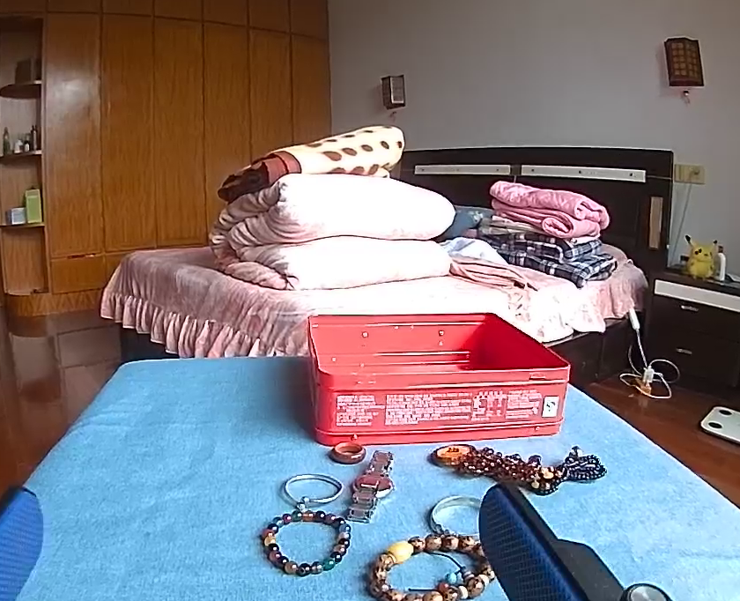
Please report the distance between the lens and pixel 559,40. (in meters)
Roughly 2.742 meters

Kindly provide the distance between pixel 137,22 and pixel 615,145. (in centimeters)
Roughly 312.9 centimeters

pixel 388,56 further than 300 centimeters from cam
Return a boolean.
True

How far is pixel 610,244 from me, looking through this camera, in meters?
Roughly 2.639 meters

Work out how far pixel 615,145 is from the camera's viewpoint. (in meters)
Roughly 2.613 meters

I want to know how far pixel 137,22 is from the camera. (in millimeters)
Roughly 3164 millimeters

